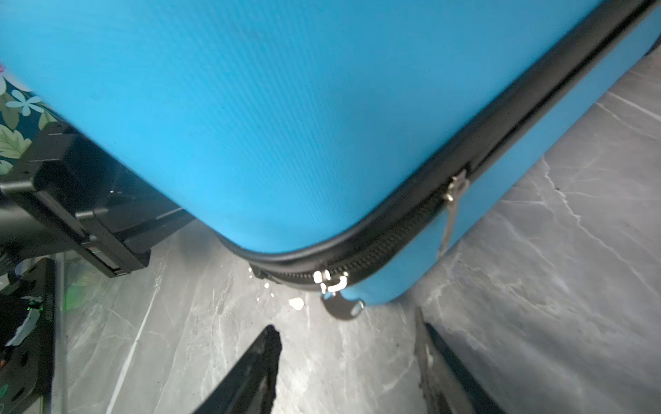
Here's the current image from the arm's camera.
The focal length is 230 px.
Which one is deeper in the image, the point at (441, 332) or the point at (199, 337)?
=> The point at (199, 337).
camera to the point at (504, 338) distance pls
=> That's 138mm.
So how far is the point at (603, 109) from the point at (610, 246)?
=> About 133mm apart.
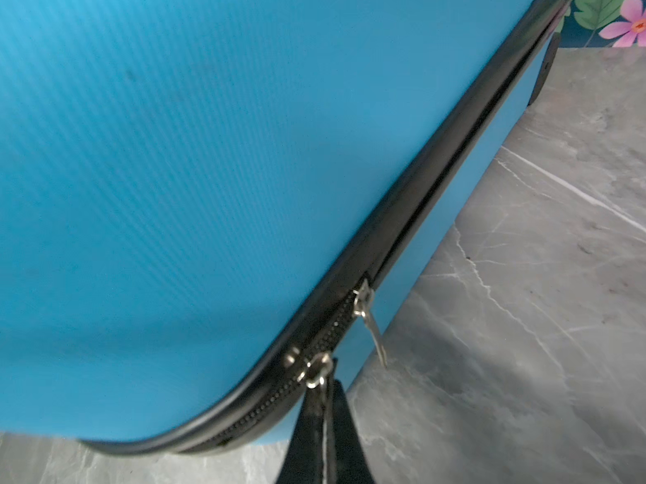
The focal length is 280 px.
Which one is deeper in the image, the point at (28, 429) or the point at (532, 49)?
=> The point at (532, 49).
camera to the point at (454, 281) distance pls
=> That's 203mm.
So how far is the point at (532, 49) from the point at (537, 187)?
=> About 113mm apart.
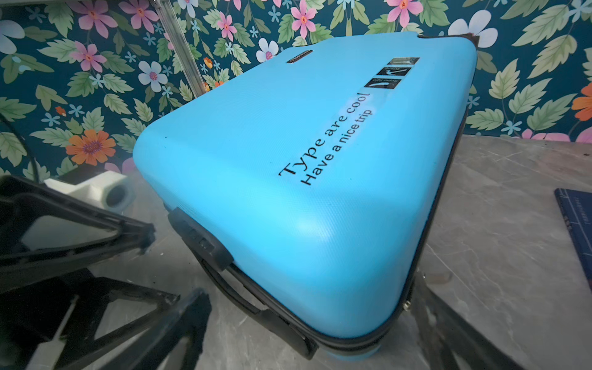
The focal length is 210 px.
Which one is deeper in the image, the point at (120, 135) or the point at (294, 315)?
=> The point at (120, 135).
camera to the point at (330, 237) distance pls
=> That's 96mm.
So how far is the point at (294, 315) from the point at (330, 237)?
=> About 64mm apart.
